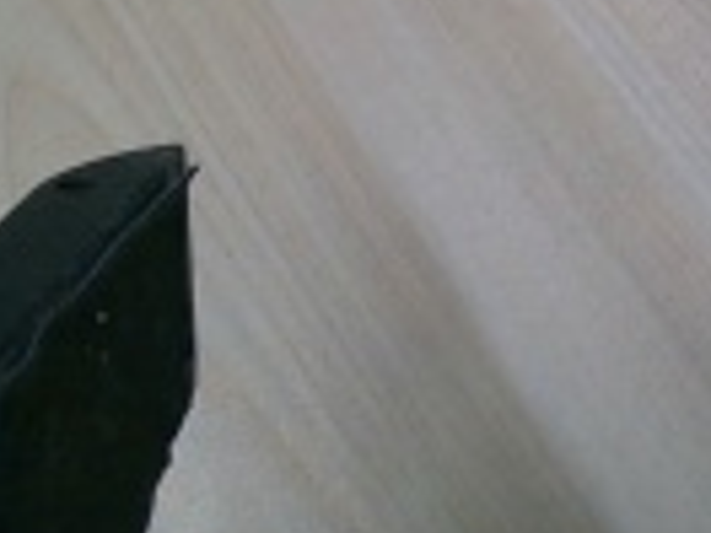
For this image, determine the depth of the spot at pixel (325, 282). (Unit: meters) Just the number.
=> 0.153
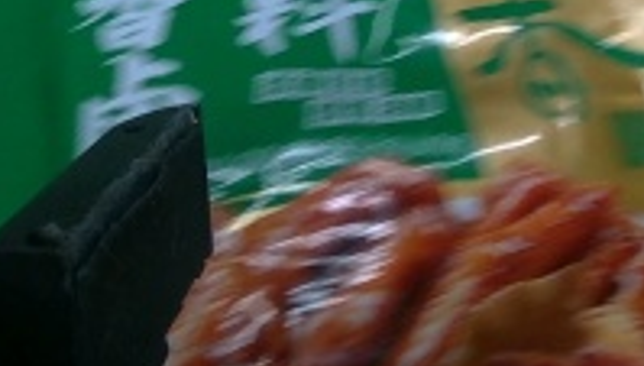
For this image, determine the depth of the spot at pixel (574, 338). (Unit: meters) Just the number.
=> 0.125
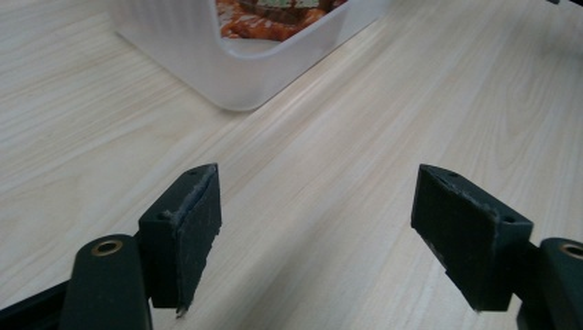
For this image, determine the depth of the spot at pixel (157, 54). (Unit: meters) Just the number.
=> 0.189
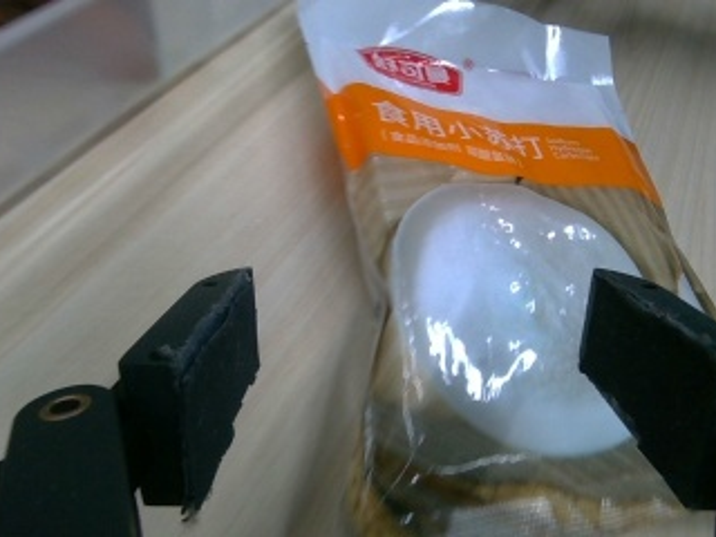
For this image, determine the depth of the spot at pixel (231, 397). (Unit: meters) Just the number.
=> 0.085
